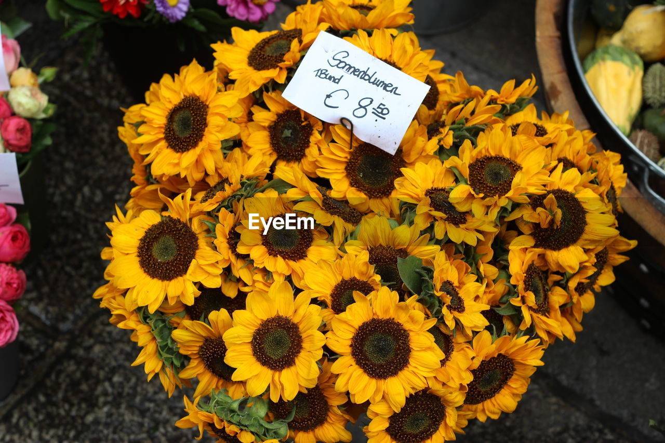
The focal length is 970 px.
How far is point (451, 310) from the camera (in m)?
1.022
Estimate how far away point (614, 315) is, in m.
1.607
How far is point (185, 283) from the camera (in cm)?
105.3
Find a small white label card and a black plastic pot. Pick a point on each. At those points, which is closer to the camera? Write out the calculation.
Small white label card: pixel (356, 91), depth ≈ 111.6 cm
Black plastic pot: pixel (152, 54), depth ≈ 160.8 cm
Compare the depths: 111.6 < 160.8
Answer: small white label card
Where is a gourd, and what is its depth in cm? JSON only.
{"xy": [615, 83], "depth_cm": 150.7}
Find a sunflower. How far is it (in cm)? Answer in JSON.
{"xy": [187, 125], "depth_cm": 111.2}
